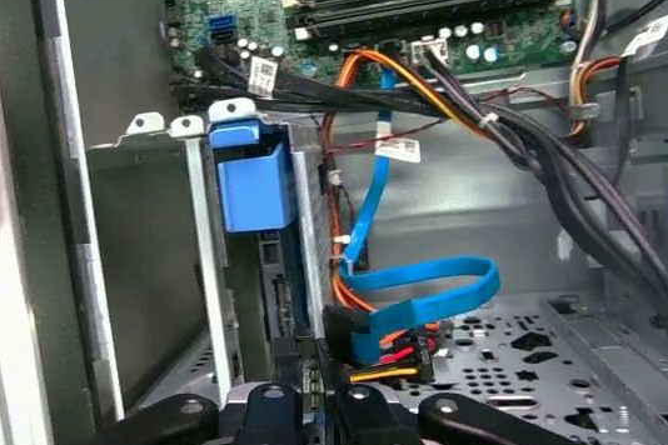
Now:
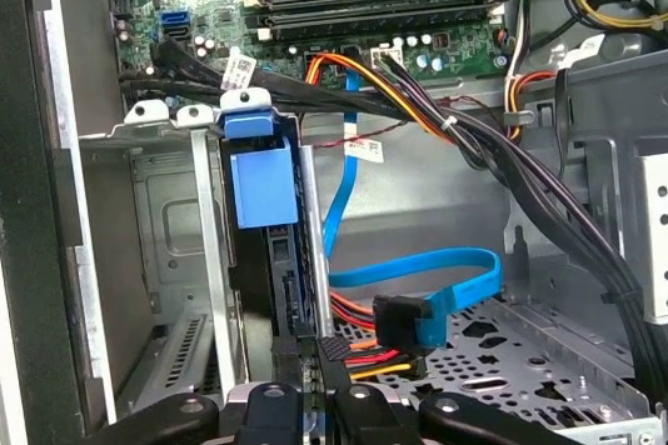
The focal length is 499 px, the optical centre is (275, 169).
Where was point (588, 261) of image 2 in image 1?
[630, 279]
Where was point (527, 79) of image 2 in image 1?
[595, 67]
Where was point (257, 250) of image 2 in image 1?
[250, 253]
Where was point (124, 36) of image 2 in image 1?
[175, 43]
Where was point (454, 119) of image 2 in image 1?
[495, 116]
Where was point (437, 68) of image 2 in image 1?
[491, 58]
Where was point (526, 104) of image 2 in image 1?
[597, 94]
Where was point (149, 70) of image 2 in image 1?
[197, 73]
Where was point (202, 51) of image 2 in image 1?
[245, 53]
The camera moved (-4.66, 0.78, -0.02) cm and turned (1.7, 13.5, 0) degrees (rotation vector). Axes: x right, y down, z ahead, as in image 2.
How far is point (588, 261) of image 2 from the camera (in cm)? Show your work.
Match in image 1: (630, 279)
Lens distortion: small
Without the rotation = (630, 279) rotated by (-1.7, -13.5, 0) degrees = (477, 280)
Shift in x = 477 − 588 = -111 px
Pixels from centre = 477 − 275 = 202 px
Depth = (focal length × move right − pixels from centre × move ahead) / shift = (499 × (-4.66) − 202 × (-0.02)) / (-111) = (-2325.34 − (-4.04)) / (-111) = -2321.3 / (-111) = 20.9 cm
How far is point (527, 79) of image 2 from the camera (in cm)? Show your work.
Match in image 1: (595, 67)
Lens distortion: small
Without the rotation = (595, 67) rotated by (-1.7, -13.5, 0) degrees = (447, 93)
Shift in x = 447 − 527 = -80 px
Pixels from centre = 447 − 275 = 172 px
Depth = (focal length × move right − pixels from centre × move ahead) / shift = (499 × (-4.66) − 172 × (-0.02)) / (-80) = (-2325.34 − (-3.44)) / (-80) = -2321.9 / (-80) = 29.0 cm
